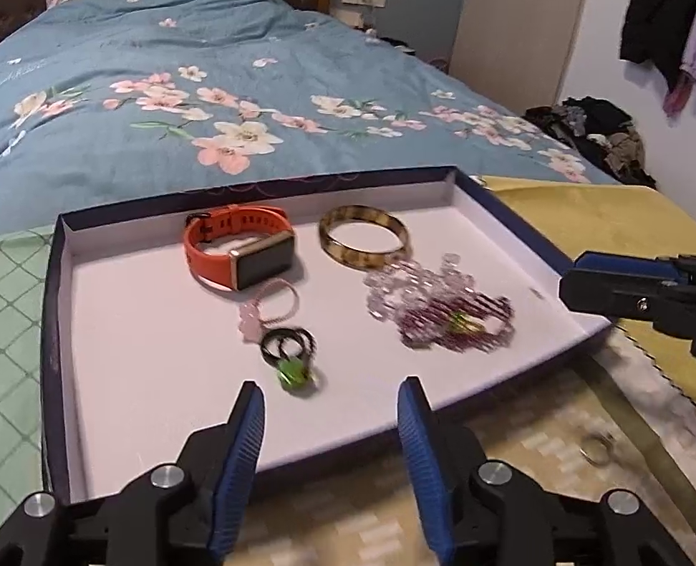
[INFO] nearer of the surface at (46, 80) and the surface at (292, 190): surface at (292, 190)
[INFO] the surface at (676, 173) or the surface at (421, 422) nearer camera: surface at (421, 422)
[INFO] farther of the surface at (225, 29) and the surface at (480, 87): surface at (480, 87)
